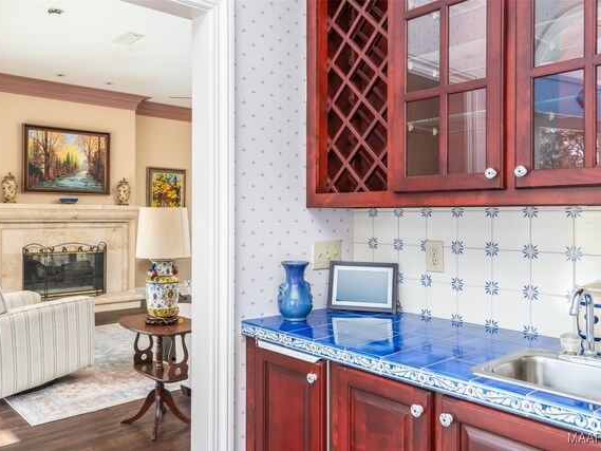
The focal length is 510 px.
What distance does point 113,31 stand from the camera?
4.53m

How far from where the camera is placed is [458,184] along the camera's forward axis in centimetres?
147

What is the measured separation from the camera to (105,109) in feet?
22.4

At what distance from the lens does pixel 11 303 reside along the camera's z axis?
4004mm

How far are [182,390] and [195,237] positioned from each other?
2142 millimetres

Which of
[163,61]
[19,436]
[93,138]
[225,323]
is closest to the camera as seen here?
[225,323]

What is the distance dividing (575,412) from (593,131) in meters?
0.65

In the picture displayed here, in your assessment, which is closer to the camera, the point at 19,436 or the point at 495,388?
the point at 495,388

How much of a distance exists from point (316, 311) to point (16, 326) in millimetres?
2458

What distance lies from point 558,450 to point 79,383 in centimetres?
360

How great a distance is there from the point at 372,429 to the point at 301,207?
92cm

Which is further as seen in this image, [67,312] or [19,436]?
[67,312]

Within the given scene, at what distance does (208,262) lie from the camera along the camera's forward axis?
1.77 m

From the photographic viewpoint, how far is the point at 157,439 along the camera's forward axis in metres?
2.90

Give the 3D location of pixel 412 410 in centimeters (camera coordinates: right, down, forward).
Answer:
(28, 47, 129)

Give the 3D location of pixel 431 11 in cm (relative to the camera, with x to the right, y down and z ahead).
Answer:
(40, -66, 156)

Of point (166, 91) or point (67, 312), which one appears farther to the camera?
point (166, 91)

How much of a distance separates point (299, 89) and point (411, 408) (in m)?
1.28

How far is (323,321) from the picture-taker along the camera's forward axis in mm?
1845

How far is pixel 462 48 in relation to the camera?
1482 millimetres

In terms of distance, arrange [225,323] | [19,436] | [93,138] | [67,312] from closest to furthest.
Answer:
[225,323] < [19,436] < [67,312] < [93,138]

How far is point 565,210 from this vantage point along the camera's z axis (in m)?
1.57

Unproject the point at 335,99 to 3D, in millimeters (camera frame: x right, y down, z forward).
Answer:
(135, -487, 1965)
